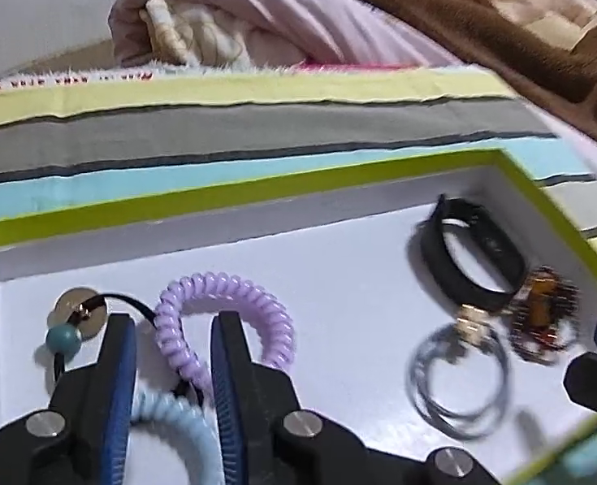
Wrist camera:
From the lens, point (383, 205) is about 10 in away.
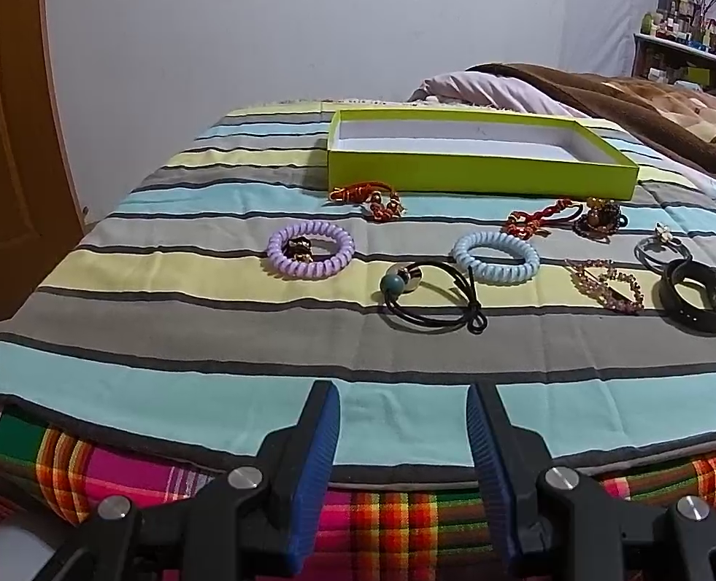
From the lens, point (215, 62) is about 47 in away.
